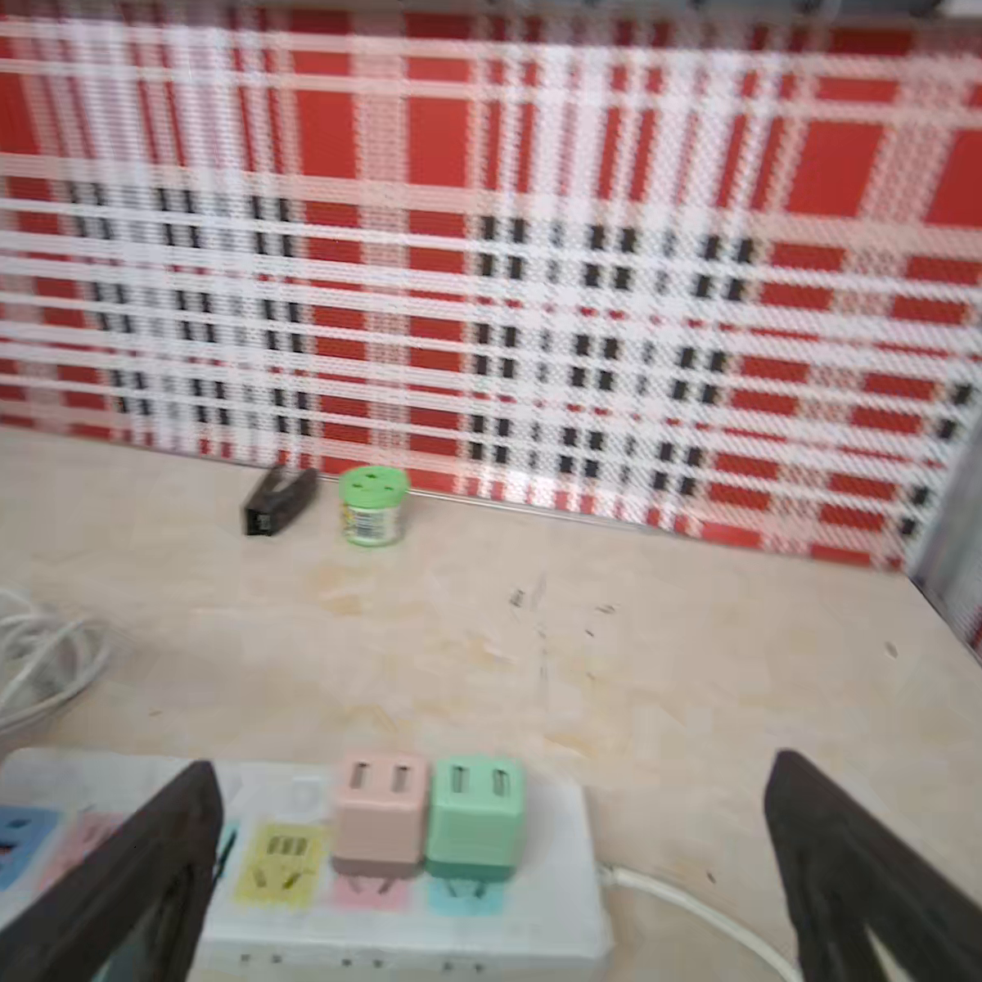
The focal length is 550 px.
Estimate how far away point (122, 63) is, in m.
0.554
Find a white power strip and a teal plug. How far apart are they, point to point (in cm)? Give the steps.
White power strip: pixel (299, 922), depth ≈ 22.9 cm
Teal plug: pixel (479, 786), depth ≈ 23.6 cm
Offset in the image plane ≈ 9.0 cm
Depth offset = 23.6 - 22.9 = 0.7 cm
Distance = √(offset in the image plane² + depth offset²) = √(9.0² + 0.7²) = 9.0 cm
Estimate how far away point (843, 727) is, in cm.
37.8
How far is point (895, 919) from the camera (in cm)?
6.7
